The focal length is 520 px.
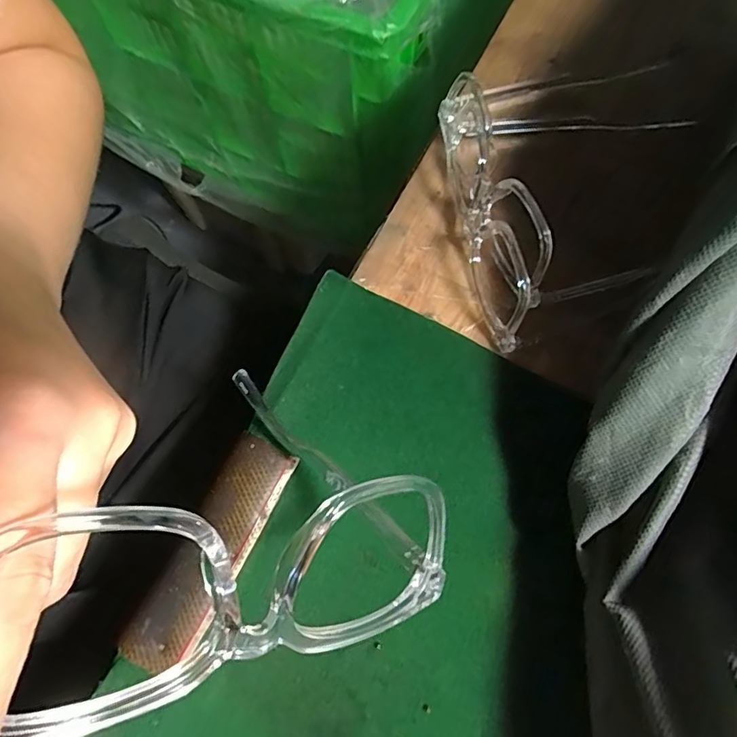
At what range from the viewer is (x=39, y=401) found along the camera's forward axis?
0.383 feet

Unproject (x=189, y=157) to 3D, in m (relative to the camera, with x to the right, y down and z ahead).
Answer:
(-0.265, -0.312, 0.772)

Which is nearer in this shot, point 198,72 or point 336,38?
point 336,38

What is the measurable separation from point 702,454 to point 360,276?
0.194m

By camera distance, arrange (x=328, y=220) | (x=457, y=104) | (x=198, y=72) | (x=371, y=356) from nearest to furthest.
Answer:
(x=371, y=356), (x=457, y=104), (x=198, y=72), (x=328, y=220)

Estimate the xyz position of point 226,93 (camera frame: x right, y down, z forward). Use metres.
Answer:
(-0.166, -0.321, 0.613)

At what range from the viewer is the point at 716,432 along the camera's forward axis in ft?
0.688

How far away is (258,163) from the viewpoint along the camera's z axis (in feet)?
2.333

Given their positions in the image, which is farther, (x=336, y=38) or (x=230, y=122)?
(x=230, y=122)

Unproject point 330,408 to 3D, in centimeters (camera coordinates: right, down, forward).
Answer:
(-2.1, 2.2, 29.0)

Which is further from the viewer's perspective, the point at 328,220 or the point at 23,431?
the point at 328,220

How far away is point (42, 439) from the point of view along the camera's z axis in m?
0.115

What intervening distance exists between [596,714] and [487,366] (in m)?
0.169

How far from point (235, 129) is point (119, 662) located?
0.610 meters

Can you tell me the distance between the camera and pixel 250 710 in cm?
24.7

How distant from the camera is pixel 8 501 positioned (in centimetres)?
10.5

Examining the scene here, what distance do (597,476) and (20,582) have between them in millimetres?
211

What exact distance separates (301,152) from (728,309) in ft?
1.844

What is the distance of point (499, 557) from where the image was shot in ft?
0.874

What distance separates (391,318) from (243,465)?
11.7cm

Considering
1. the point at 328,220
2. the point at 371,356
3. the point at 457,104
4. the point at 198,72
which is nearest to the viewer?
the point at 371,356

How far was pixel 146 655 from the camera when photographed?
0.818 feet

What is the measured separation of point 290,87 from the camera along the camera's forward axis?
21.21 inches
